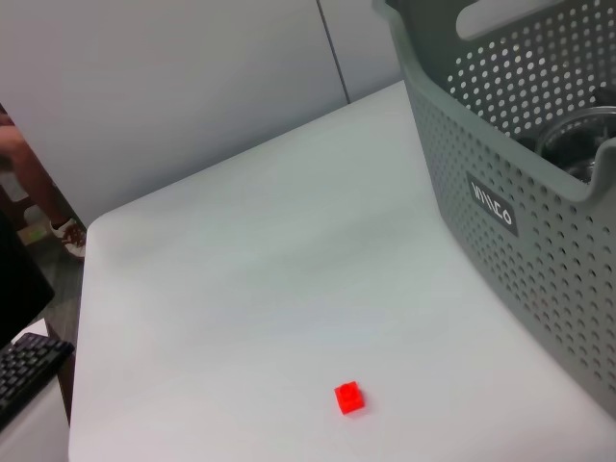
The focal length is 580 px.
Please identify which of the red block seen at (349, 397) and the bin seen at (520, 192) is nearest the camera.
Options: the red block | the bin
the bin
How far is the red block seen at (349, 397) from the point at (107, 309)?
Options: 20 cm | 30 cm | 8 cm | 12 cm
30 cm
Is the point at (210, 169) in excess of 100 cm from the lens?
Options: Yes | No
No
